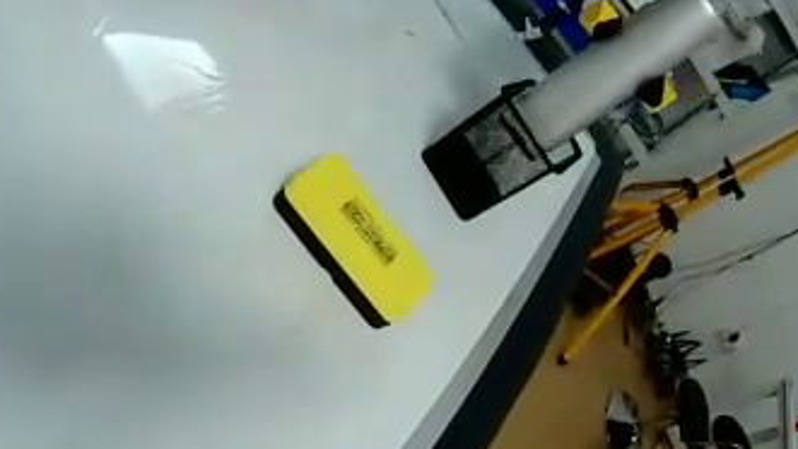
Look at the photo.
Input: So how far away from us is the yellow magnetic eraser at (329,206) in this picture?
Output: 30.9 cm
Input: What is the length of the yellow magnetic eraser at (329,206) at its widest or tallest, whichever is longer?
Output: 10.9 cm
